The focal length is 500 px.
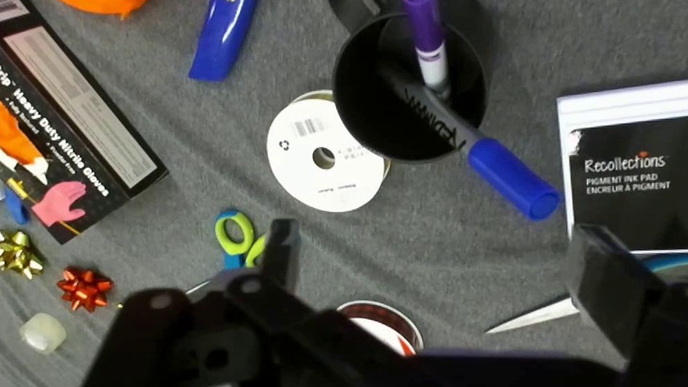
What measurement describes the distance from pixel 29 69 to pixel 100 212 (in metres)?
0.139

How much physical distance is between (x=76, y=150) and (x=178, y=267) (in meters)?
0.181

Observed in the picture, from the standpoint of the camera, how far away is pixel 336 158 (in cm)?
40.7

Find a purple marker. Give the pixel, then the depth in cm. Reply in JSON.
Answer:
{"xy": [426, 32], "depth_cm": 22.2}

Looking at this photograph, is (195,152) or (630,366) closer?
(630,366)

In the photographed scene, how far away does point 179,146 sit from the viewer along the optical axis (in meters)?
0.479

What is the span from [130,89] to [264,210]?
166 millimetres

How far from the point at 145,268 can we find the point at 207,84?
0.269 metres

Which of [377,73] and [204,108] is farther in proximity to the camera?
[204,108]

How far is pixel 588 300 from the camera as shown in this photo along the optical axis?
14.9cm

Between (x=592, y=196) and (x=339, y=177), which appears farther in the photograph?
(x=339, y=177)

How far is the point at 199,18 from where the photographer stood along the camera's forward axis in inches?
15.87

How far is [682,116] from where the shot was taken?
31.0cm

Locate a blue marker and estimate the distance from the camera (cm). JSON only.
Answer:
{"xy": [488, 162], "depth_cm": 22.7}

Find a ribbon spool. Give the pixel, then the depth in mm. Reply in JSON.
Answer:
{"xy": [344, 172], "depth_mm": 410}

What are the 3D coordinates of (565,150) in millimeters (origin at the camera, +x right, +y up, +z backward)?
(148, 29, -337)

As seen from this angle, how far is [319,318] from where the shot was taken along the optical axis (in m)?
0.097

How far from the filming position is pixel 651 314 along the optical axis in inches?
3.96

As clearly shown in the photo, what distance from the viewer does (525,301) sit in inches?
16.97

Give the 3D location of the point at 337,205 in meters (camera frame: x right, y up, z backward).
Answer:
(-0.006, -0.010, -0.430)
